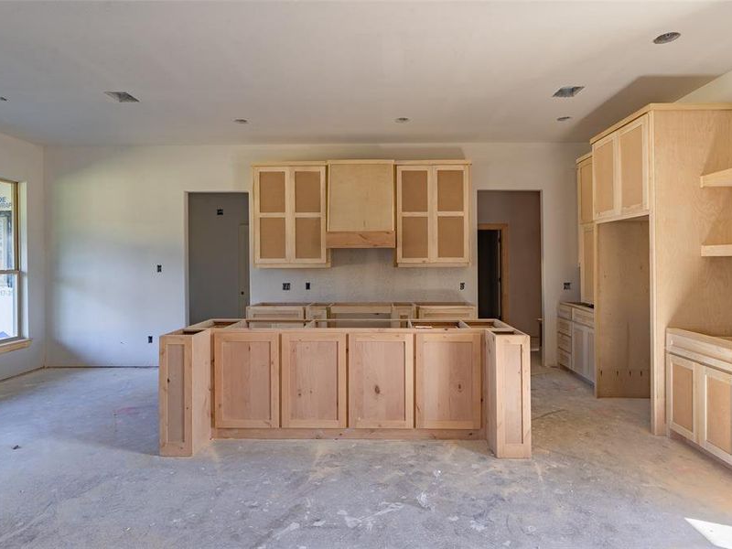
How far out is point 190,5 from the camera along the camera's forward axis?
7.89 feet

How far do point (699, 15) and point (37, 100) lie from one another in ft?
17.2

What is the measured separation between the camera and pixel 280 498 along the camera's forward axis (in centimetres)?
233

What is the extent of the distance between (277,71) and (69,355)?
15.5ft

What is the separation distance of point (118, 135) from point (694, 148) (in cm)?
582

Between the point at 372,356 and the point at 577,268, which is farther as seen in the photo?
the point at 577,268

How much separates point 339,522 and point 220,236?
5.49 meters

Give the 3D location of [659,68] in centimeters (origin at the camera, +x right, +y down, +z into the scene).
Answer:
(231, -163, 332)

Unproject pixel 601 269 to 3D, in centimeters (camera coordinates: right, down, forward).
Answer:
(235, -5, 420)

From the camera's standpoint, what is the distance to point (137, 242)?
17.8 ft

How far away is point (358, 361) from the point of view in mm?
3107

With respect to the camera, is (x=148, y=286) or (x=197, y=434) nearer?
(x=197, y=434)

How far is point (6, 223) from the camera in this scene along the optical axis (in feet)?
16.5

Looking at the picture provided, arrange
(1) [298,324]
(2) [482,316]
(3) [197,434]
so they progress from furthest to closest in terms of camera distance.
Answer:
(2) [482,316], (1) [298,324], (3) [197,434]

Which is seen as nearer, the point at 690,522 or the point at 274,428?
the point at 690,522

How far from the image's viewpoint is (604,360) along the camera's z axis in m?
4.19

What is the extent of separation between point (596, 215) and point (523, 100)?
1.35 meters

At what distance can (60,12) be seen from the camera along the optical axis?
246cm

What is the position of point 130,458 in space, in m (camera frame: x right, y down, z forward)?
(-1.62, 1.27, 2.82)

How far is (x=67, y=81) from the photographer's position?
342cm

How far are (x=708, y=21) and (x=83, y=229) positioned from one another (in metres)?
6.59

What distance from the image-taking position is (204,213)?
6723 millimetres

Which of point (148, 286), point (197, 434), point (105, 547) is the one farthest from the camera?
point (148, 286)
